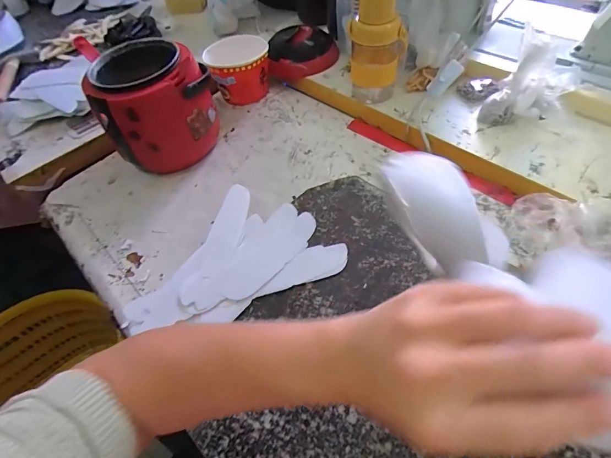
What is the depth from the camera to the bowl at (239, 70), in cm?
75.7
